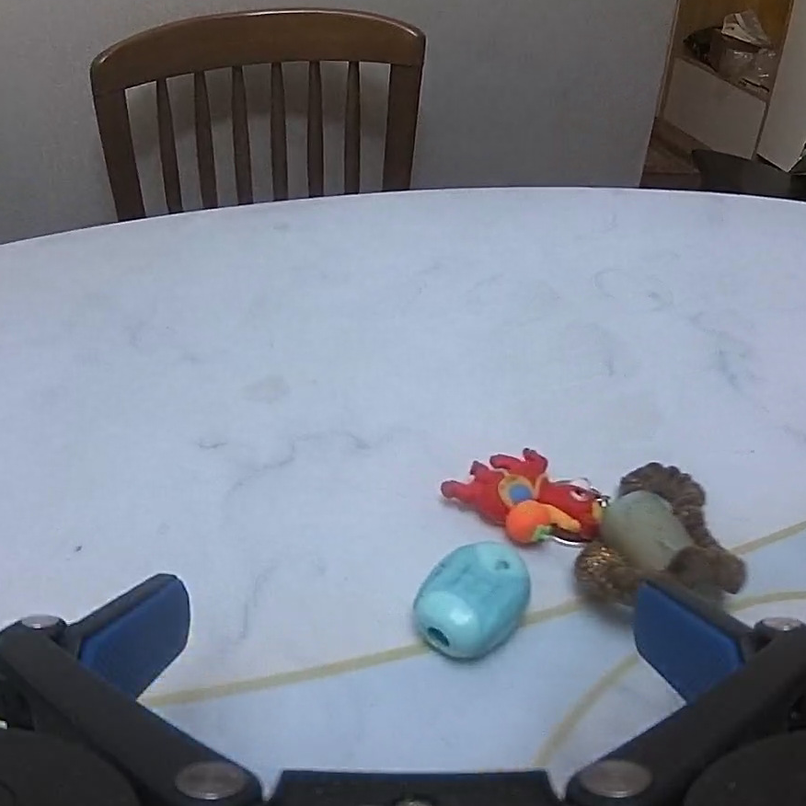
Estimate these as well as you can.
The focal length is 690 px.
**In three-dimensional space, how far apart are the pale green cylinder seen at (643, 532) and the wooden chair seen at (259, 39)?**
about 84.3 centimetres

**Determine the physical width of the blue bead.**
about 3.9 centimetres

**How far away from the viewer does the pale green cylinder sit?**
about 21.2 centimetres

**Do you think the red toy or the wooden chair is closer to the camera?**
the red toy

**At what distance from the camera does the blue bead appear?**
about 19.5 centimetres

